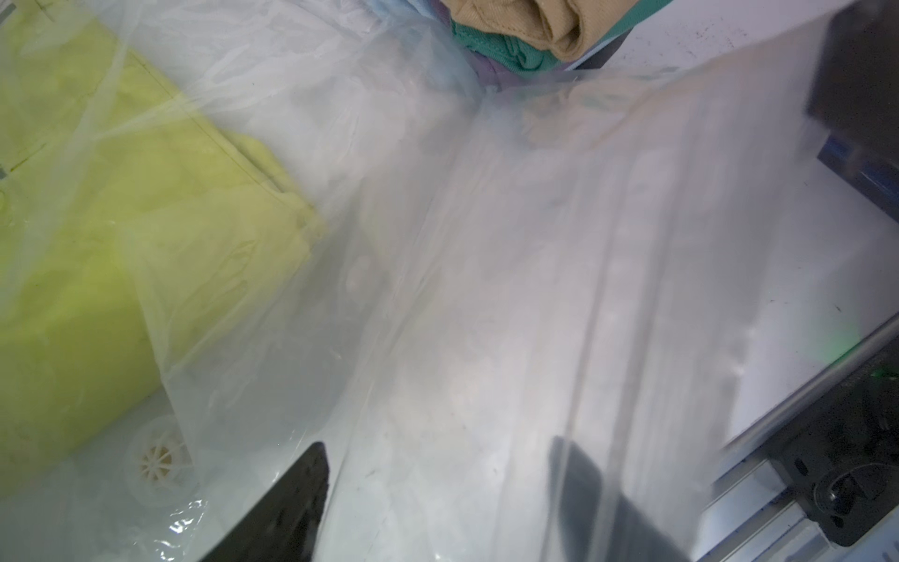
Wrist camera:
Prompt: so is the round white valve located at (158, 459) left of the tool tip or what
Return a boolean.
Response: true

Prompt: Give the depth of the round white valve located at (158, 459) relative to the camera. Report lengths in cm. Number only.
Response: 22.0

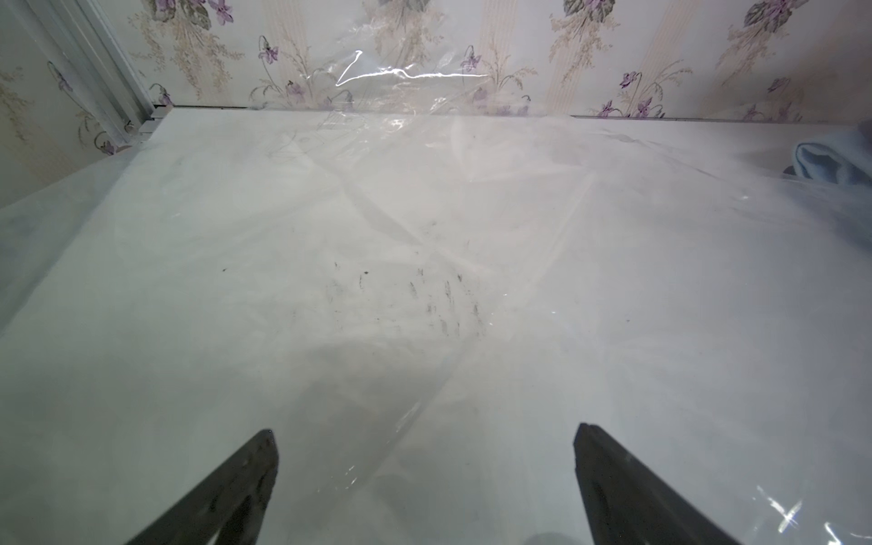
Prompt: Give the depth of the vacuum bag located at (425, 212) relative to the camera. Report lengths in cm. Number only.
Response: 26.8

